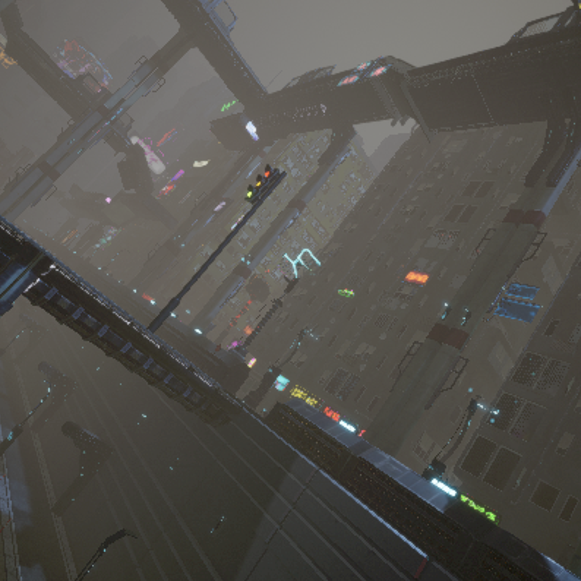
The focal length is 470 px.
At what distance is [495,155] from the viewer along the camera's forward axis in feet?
139

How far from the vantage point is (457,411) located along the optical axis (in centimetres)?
3509

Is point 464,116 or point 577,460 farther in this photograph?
point 464,116

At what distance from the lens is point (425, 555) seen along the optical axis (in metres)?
15.4

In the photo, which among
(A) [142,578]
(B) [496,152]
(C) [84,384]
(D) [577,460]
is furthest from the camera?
(B) [496,152]

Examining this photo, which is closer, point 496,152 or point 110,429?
point 110,429

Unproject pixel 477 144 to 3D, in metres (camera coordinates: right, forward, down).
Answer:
(18.96, 46.90, -14.85)

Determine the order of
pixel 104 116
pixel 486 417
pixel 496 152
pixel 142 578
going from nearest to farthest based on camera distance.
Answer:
pixel 142 578, pixel 486 417, pixel 496 152, pixel 104 116

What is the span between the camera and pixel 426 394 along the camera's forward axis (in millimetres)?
24414

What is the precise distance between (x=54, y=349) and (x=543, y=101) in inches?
1939

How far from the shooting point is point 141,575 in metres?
22.4

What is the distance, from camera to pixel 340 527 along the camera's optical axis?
17785mm

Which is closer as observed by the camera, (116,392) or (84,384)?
(116,392)

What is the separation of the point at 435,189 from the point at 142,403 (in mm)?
32111

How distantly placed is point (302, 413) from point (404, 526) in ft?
26.0

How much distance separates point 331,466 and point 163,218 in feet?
189

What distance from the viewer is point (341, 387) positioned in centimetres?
3594

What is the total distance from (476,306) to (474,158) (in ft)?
85.7

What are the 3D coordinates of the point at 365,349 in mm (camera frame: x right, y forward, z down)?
(5903, 36994, 4585)

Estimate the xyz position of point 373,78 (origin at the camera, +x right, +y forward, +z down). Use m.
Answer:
(7.61, 42.26, -19.38)

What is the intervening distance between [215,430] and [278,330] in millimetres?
19853

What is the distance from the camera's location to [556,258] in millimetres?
39021

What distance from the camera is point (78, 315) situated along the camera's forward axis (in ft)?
65.5
